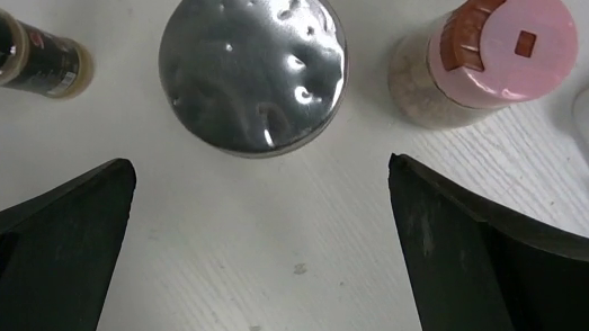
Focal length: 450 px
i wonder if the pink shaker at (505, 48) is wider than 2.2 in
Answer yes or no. No.
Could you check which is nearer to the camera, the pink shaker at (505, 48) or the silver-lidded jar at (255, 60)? The silver-lidded jar.
